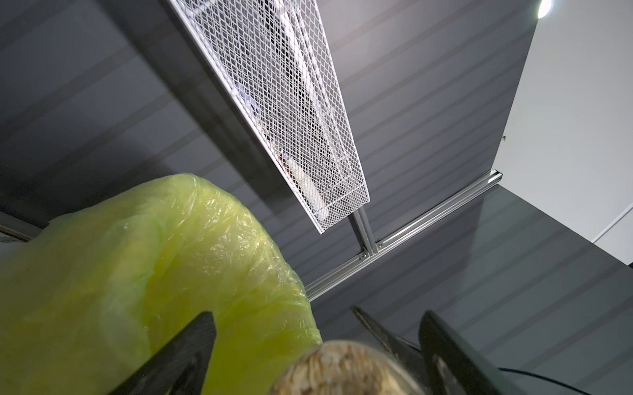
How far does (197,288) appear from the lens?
0.24 meters

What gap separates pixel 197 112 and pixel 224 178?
0.387 ft

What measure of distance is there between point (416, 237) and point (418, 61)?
521 mm

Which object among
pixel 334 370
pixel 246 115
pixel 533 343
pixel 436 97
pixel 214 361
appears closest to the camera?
pixel 334 370

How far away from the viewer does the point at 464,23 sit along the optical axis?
401 mm

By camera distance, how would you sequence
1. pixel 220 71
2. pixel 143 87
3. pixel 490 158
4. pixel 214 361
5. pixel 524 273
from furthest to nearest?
pixel 490 158
pixel 524 273
pixel 143 87
pixel 214 361
pixel 220 71

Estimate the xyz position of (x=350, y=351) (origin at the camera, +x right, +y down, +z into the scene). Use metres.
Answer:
(0.011, 0.045, 0.069)

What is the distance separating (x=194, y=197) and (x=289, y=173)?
13.4cm

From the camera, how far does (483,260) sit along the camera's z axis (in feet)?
2.11

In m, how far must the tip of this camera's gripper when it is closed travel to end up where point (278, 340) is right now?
0.21

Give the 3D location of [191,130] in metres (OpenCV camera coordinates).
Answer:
(-0.194, -0.097, 0.344)

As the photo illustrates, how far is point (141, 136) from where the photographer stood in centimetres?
32.4

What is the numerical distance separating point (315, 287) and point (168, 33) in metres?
0.71

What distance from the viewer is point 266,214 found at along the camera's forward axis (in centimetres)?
50.3

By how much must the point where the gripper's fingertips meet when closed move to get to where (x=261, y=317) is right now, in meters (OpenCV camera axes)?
(-0.069, 0.092, 0.185)

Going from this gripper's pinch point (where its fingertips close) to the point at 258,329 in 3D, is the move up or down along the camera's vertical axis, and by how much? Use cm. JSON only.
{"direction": "down", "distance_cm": 10.3}

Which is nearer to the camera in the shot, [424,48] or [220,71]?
[220,71]

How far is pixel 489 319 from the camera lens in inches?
22.20

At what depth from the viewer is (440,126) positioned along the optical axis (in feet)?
1.76

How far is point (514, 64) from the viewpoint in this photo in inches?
20.00

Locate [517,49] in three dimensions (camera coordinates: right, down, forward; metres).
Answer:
(0.439, -0.303, 0.483)

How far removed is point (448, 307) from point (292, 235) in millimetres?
466

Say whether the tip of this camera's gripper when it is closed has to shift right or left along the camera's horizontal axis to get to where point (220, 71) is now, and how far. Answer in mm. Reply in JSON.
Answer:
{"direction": "left", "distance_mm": 87}

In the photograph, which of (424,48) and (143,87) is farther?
(424,48)

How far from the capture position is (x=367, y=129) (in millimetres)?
464

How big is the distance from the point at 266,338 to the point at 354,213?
377 mm

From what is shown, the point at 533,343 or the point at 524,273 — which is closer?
the point at 533,343
